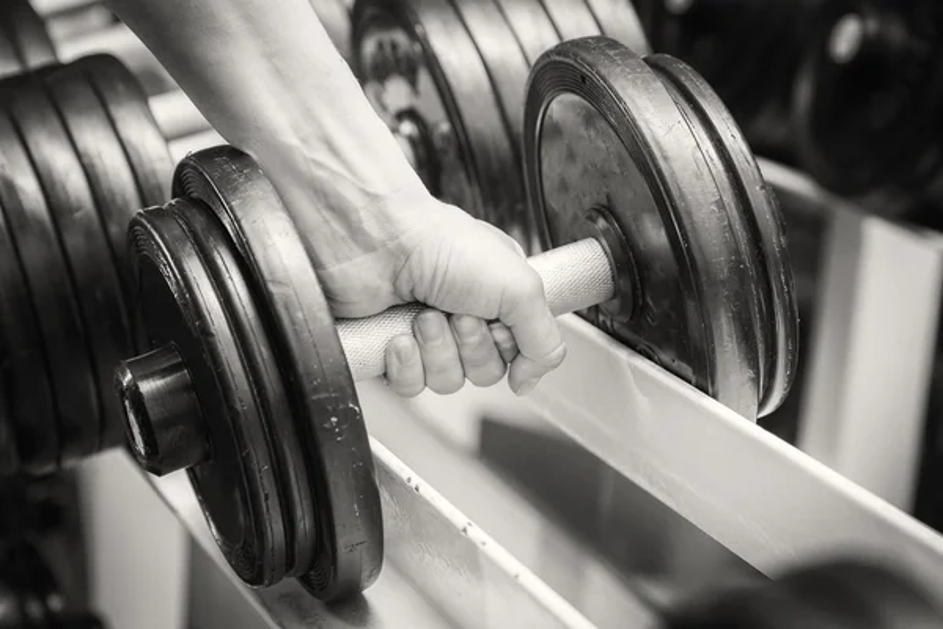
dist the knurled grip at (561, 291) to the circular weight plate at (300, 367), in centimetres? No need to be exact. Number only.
18
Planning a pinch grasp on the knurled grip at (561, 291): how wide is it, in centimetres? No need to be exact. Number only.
3
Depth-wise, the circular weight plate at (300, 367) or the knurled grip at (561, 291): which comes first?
circular weight plate
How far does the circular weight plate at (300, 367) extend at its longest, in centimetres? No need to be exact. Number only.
18
